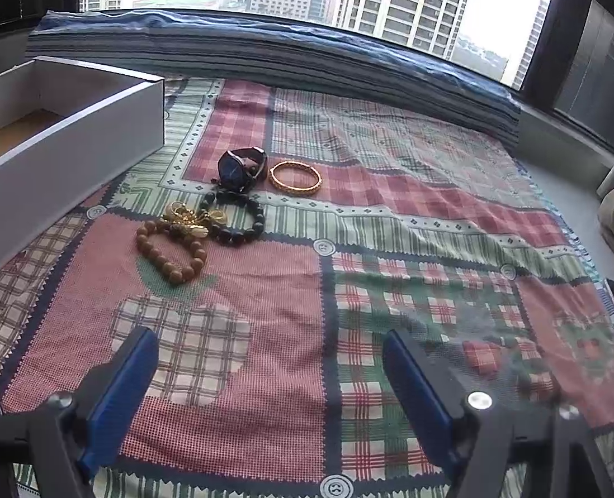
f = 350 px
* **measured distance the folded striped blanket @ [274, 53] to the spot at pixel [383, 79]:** 8.9 in
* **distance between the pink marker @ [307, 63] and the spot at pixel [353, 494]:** Not visible
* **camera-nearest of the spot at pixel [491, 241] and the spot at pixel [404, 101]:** The spot at pixel [491, 241]
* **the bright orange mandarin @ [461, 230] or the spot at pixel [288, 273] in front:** Not in view
